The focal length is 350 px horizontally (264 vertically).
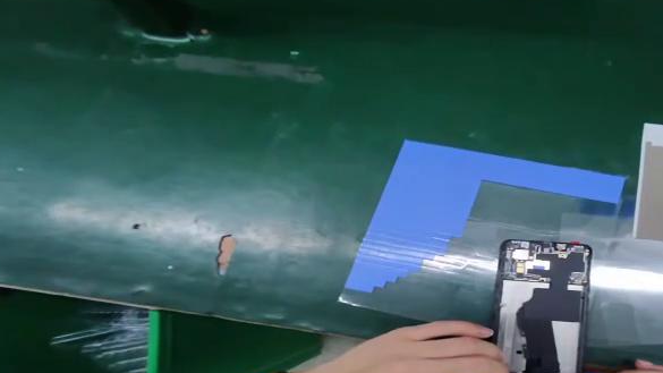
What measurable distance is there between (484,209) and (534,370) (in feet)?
0.60

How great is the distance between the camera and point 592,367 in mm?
203

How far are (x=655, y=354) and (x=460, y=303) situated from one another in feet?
0.55

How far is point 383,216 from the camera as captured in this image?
1.040 feet

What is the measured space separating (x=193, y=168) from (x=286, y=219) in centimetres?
11.3

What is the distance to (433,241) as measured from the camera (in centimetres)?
29.1

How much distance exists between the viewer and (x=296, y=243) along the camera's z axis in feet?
1.09

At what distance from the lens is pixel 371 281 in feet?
0.96

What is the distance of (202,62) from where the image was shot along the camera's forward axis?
0.46 m

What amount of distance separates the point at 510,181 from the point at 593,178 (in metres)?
0.07

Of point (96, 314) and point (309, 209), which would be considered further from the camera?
point (96, 314)

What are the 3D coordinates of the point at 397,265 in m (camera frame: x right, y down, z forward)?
(0.051, 0.085, 0.292)

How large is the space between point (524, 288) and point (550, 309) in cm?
3.1

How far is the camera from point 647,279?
0.21 meters

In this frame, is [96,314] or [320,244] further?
[96,314]

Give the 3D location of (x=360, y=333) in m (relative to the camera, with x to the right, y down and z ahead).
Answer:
(0.017, 0.158, 0.277)

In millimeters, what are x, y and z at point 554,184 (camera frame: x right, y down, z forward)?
(185, -11, 276)

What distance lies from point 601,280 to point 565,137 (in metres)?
0.17

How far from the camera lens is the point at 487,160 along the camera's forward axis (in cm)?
30.9

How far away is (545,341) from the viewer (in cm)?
21.4
